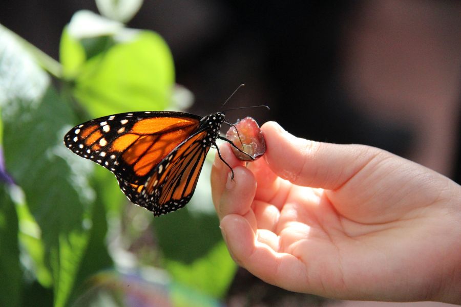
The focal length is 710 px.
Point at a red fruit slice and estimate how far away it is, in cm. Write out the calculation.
Position in the image: (247, 139)
Edge pixels: (239, 120), (255, 159)
Apparent size = √((255 − 239)² + (159 − 120)²) = 42 px
Physical size ≈ 1.4 cm
Depth = focal length × physical size / apparent size = 710 × 1.4 / 42 = 23.7 cm
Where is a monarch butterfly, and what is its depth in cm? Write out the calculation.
Position in the image: (150, 153)
Edge pixels: (64, 143), (251, 158)
Apparent size = √((251 − 64)² + (158 − 143)²) = 188 px
Physical size ≈ 6.3 cm
Depth = focal length × physical size / apparent size = 710 × 6.3 / 188 = 23.8 cm
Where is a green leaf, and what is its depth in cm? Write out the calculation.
Position in the image: (116, 66)
Edge pixels: (62, 38), (171, 95)
Apparent size = √((171 − 62)² + (95 − 38)²) = 123 px
Physical size ≈ 5.0 cm
Depth = focal length × physical size / apparent size = 710 × 5.0 / 123 = 28.9 cm
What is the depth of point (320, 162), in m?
0.243
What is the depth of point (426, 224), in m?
0.233
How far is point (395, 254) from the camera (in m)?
0.228
